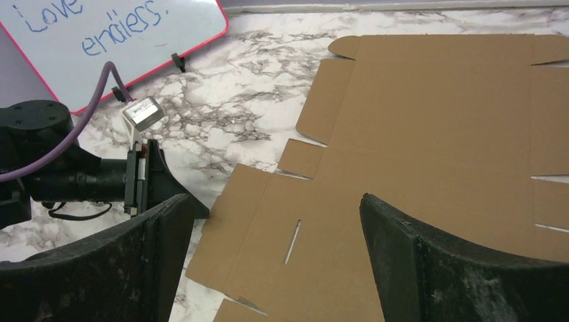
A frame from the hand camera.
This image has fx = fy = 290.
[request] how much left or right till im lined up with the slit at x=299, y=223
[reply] Right: 2.3 cm
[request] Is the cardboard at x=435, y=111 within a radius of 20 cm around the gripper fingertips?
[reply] No
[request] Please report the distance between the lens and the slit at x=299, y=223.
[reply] ~39.1 cm
